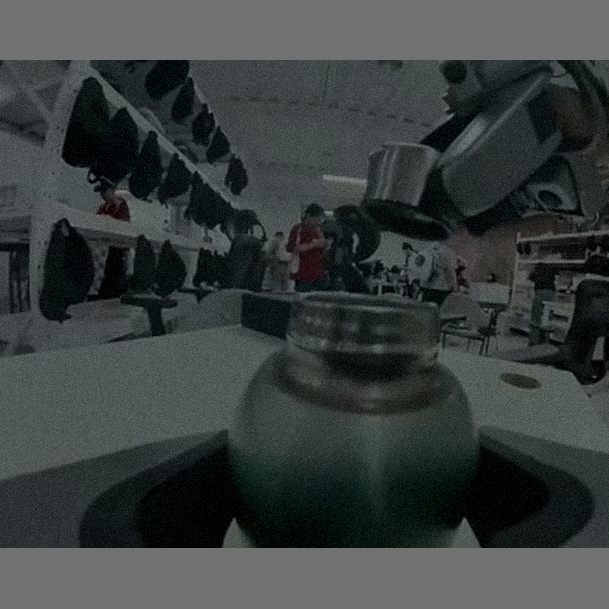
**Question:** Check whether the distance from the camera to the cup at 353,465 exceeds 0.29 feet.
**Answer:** No.

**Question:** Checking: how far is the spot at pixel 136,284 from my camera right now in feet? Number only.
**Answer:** 3.2

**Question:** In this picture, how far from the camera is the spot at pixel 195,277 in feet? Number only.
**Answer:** 5.3

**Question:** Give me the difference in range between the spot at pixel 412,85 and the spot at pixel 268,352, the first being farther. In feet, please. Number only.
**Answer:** 5.6

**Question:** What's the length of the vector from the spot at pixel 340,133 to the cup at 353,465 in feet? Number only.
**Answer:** 13.8

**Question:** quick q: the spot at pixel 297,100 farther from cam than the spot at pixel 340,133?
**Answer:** No.

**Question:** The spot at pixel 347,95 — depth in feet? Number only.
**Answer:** 8.3

